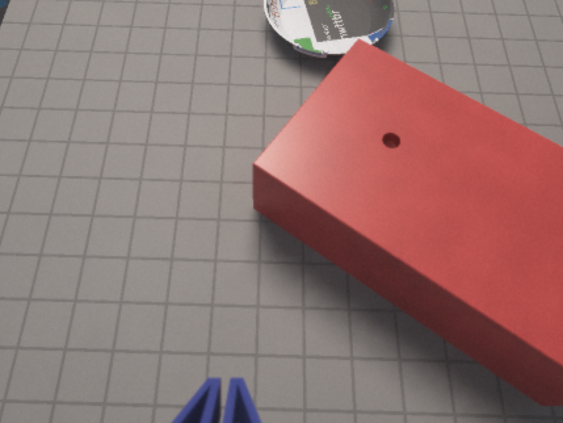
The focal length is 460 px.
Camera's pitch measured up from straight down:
23 degrees
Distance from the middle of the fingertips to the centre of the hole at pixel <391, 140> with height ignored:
129 mm
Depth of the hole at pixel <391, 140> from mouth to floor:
7 mm
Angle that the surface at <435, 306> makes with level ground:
90 degrees
